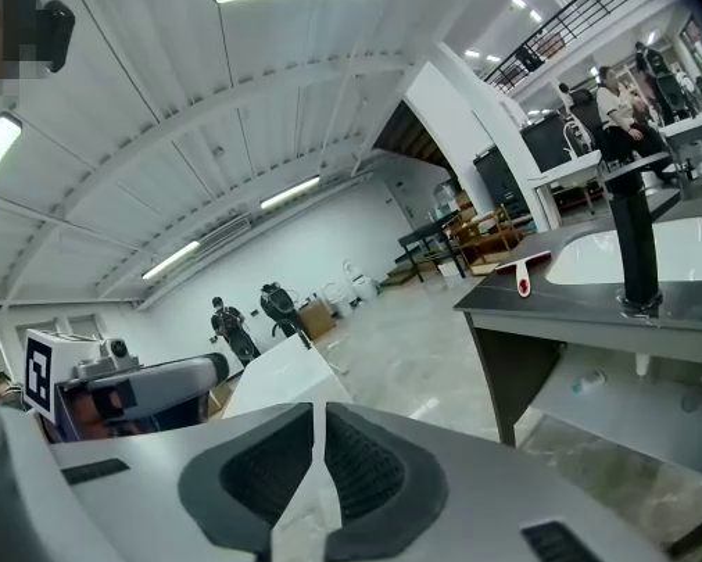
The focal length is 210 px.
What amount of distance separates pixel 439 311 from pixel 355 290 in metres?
2.56

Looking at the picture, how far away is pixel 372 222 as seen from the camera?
523.1cm

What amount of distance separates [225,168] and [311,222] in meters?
2.51

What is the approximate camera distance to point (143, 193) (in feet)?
5.54

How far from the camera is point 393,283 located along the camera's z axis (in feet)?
14.71

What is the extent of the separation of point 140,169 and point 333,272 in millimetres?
3945

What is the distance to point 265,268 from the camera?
4394 millimetres

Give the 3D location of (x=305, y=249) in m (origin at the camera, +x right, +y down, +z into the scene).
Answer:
(-1.011, -0.738, 4.702)

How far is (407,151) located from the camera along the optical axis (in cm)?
427.5

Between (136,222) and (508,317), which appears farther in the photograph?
(136,222)

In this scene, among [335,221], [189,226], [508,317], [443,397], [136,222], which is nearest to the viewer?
[508,317]

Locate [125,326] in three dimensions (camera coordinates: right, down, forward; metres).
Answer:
(-4.327, 0.796, 2.650)

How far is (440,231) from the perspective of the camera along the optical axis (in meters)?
2.72

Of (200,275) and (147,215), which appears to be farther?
(200,275)

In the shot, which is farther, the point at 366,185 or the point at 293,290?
the point at 366,185

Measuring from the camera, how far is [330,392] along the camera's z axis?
3.078ft

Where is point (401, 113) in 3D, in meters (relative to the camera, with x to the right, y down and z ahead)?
(0.965, -2.960, 3.255)

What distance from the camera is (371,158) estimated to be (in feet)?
15.51

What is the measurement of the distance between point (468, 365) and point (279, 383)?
125.4 cm

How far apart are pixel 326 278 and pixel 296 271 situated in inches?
27.92

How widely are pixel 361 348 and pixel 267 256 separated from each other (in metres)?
3.13

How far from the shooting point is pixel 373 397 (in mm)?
1487

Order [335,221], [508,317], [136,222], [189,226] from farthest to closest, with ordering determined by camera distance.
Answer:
[335,221] > [189,226] > [136,222] > [508,317]
